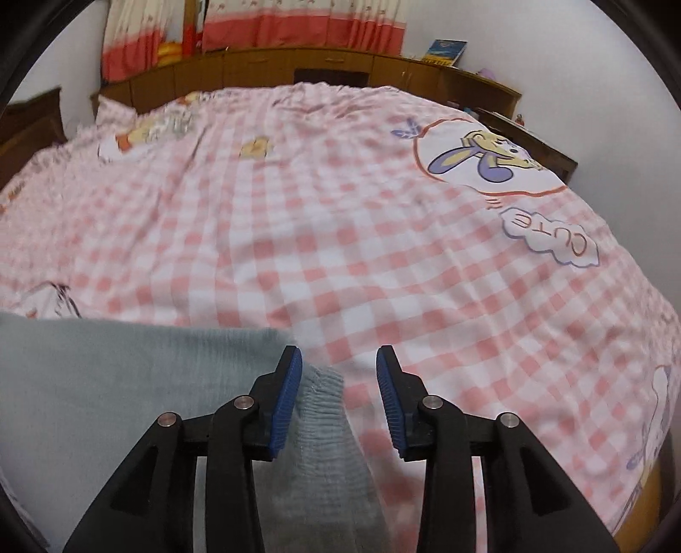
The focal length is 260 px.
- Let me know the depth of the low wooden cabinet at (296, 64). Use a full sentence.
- The scene depth at the low wooden cabinet at (296, 64) is 137.3 cm.
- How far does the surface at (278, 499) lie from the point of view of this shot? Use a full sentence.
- From the lens, the surface at (278, 499) is about 9.8 cm away.
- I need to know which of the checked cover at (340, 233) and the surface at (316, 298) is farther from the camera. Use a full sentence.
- Of the checked cover at (340, 233) and the surface at (316, 298), the camera is farther from the checked cover at (340, 233).
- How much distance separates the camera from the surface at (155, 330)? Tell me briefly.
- The depth of the surface at (155, 330) is 14.9 cm.
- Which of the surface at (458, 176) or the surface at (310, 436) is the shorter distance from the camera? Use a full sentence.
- The nearer to the camera, of the surface at (458, 176) and the surface at (310, 436), is the surface at (310, 436).
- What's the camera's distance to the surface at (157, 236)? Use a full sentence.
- The z-distance from the camera to the surface at (157, 236) is 22.2 cm.
